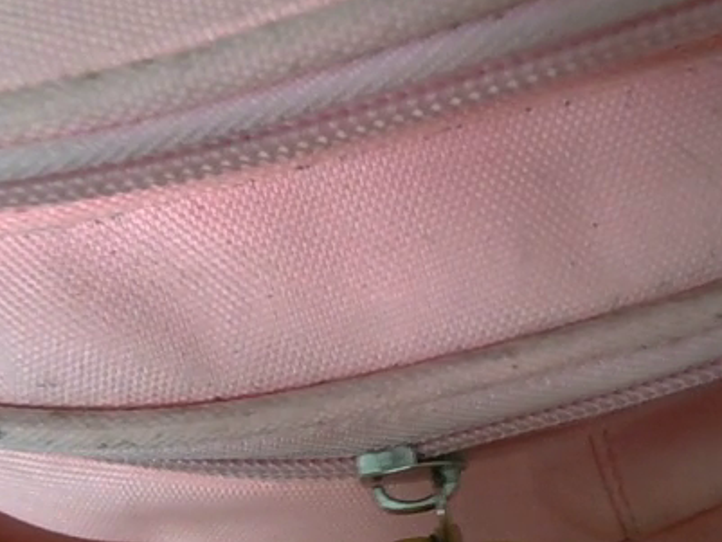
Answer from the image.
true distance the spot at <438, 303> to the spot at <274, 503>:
1.5 inches
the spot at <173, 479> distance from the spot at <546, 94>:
2.7 inches
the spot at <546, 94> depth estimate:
3.0 inches
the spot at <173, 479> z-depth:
3.9 inches
